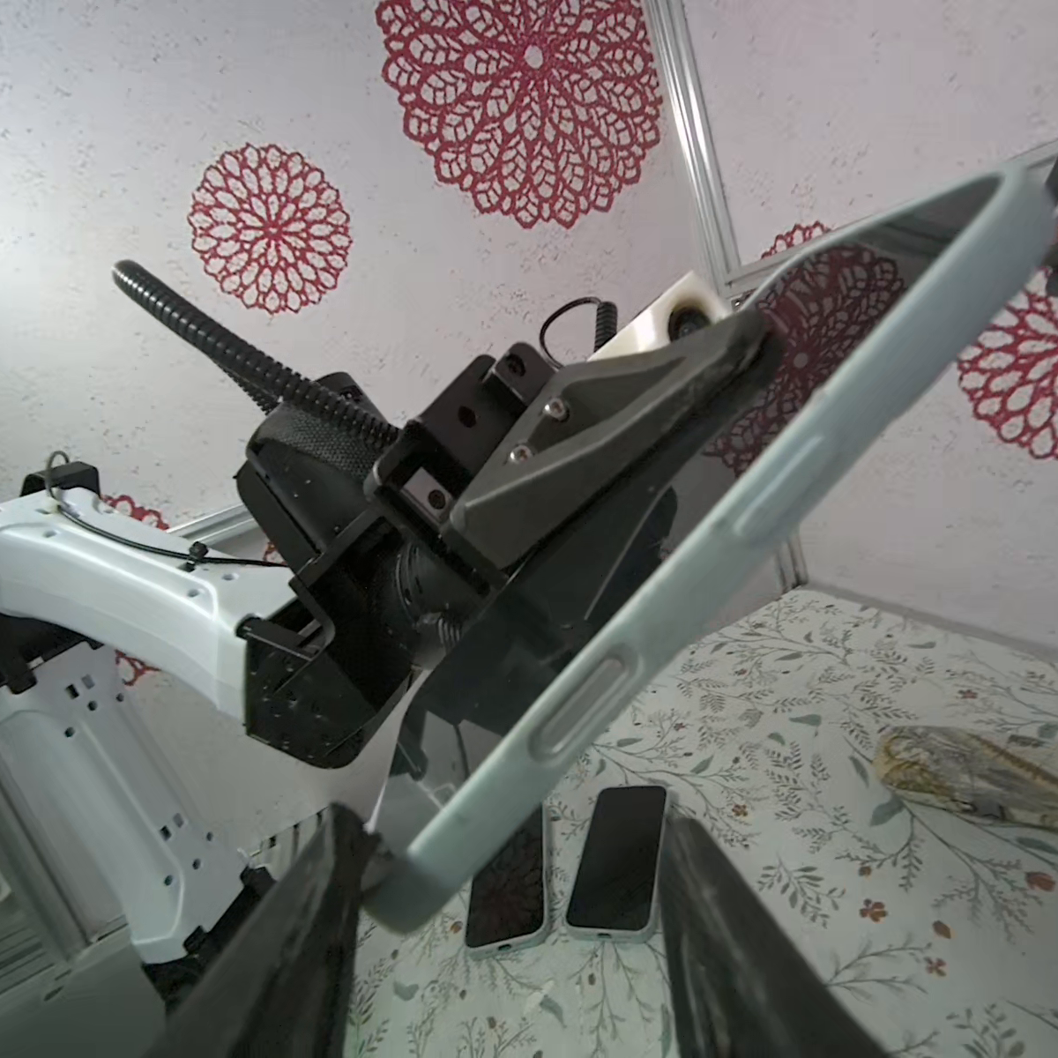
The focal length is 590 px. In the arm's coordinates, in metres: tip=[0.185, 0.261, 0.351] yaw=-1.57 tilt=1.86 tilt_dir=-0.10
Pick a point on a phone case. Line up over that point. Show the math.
Phone case: at (945, 310)
Spot straight below the gripper: (508, 851)
Offset right in the picture ≈ 0.082 m
Offset up in the picture ≈ -0.001 m
Picture right, in the arm's axes = (cos(yaw), sin(yaw)) = (cos(-1.57), sin(-1.57)) = (0.001, -1.000)
Picture up, in the arm's axes = (-sin(yaw), cos(yaw)) = (1.000, 0.001)
Move = offset right × picture right + offset up × picture up = 0.082 × (0.001, -1.000) + (-0.001) × (1.000, 0.001) = (-0.001, -0.082) m
New position = tip + move = (0.185, 0.261) + (-0.001, -0.082) = (0.184, 0.179) m
Length of the move = √((-0.001)² + (-0.082)²) = 0.082 m
Lined up already (within 0.02 m)? 0.082 ≥ 0.02, so no
